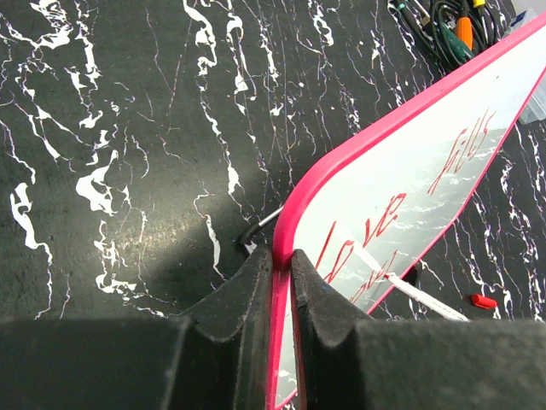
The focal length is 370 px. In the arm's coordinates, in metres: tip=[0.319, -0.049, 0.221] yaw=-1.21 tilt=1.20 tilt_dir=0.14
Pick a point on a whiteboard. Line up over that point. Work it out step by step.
Whiteboard: at (381, 196)
Going straight down, the gripper lands at: (168, 281)
Offset right in the picture: about 0.060 m
Offset up in the picture: about 0.033 m
Picture right, in the arm's axes = (cos(yaw), sin(yaw)) = (cos(-1.21), sin(-1.21)) = (0.353, -0.936)
Picture up, in the arm's axes = (-sin(yaw), cos(yaw)) = (0.936, 0.353)
Move = offset right * picture right + offset up * picture up = 0.060 * (0.353, -0.936) + 0.033 * (0.936, 0.353) = (0.052, -0.045) m
Goal = tip + move = (0.319, -0.049) + (0.052, -0.045) = (0.371, -0.094) m
Length of the move = sqrt(0.052^2 + (-0.045)^2) = 0.069 m
Lined up before moving (within 0.02 m)? 0.069 >= 0.02, so no
